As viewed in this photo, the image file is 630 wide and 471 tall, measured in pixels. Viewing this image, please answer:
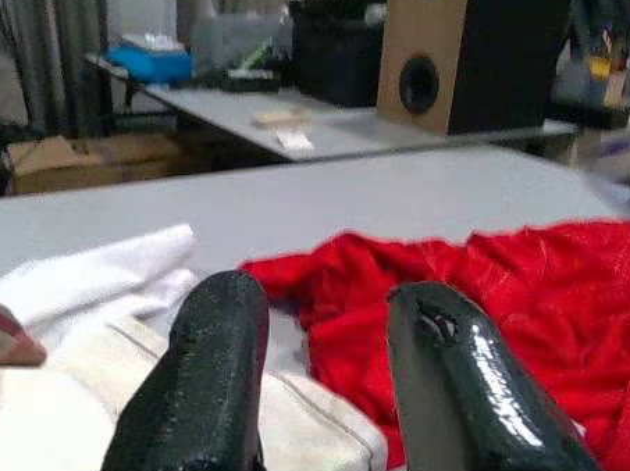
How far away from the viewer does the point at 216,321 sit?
77mm

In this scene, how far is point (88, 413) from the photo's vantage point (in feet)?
0.658

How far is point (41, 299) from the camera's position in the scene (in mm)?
350

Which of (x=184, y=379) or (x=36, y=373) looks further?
(x=36, y=373)

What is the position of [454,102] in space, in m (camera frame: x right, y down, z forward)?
(0.238, -0.229, 0.992)

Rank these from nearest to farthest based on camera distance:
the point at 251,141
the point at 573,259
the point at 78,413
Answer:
the point at 78,413, the point at 573,259, the point at 251,141

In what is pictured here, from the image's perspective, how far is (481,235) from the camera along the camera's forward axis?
496 mm

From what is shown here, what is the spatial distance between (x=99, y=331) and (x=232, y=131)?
2.291 feet

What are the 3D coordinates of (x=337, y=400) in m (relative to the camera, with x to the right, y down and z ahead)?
(0.011, 0.083, 0.277)

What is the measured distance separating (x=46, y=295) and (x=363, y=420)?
0.732 feet

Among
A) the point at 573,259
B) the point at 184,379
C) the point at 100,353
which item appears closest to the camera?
the point at 184,379

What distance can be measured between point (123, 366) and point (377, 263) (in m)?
0.185

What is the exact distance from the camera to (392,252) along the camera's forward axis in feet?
1.306

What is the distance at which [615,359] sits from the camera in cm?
35.3

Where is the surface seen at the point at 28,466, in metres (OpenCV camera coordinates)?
(-0.092, 0.074, 0.170)

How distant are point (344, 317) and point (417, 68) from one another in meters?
0.802

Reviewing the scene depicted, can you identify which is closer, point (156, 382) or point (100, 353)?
point (156, 382)

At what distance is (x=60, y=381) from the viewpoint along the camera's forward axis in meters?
0.212

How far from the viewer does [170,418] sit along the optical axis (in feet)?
0.199

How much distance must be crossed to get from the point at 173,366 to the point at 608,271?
463 mm

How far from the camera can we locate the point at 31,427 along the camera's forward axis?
0.185 meters

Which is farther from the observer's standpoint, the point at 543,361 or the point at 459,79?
the point at 459,79

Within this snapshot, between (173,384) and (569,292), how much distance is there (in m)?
0.424
